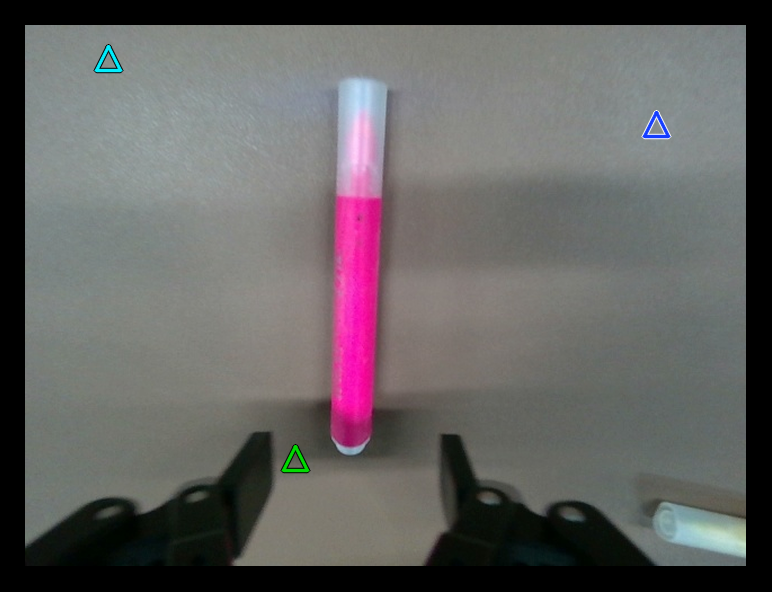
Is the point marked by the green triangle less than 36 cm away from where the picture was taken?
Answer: yes
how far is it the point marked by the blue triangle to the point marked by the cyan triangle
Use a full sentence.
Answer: The straight-line distance between the point marked by the blue triangle and the point marked by the cyan triangle is 18.4 cm.
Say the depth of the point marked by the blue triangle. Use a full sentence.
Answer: From the viewpoint of this photo, the point marked by the blue triangle is 14.6 cm away.
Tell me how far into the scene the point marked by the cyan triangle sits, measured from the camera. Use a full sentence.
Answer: From the look of it, the point marked by the cyan triangle is 14.2 cm from the camera.
